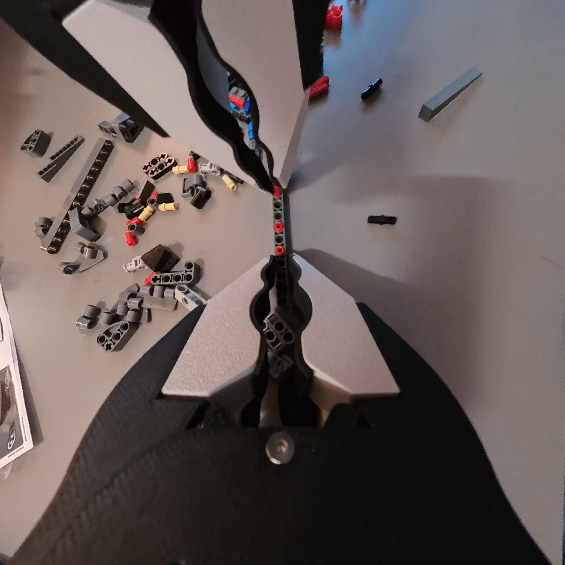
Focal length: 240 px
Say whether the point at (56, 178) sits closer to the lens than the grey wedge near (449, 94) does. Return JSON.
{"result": false}
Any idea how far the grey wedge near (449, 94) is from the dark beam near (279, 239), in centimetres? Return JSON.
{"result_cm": 14.1}
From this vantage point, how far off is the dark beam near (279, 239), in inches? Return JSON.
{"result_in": 6.1}
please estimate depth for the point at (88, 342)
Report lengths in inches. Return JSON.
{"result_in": 6.5}
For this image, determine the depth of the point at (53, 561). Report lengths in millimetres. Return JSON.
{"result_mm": 36}
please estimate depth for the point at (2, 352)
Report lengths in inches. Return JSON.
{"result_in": 6.8}
